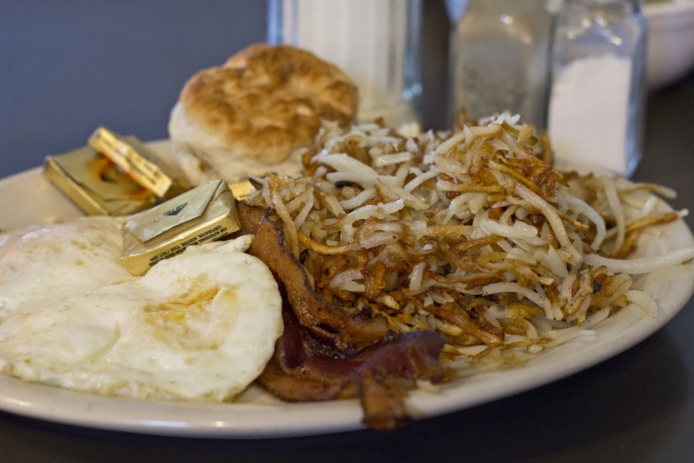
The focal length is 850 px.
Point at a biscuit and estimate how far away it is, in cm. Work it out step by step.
Location: (256, 112)
Endpoints: (174, 146), (346, 76)
Apparent span = √((346 − 174)² + (146 − 76)²) = 186 px
True span ≈ 7.4 cm
Depth = focal length × true span ÷ apparent span = 850 × 7.4 ÷ 186 = 33.8 cm
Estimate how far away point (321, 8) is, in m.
0.39
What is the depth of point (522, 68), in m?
0.39
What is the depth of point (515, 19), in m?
0.38
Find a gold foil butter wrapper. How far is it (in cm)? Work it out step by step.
Location: (179, 225)
Endpoints: (121, 257), (233, 198)
Apparent span = √((233 − 121)² + (257 − 198)²) = 127 px
True span ≈ 3.9 cm
Depth = focal length × true span ÷ apparent span = 850 × 3.9 ÷ 127 = 26.1 cm
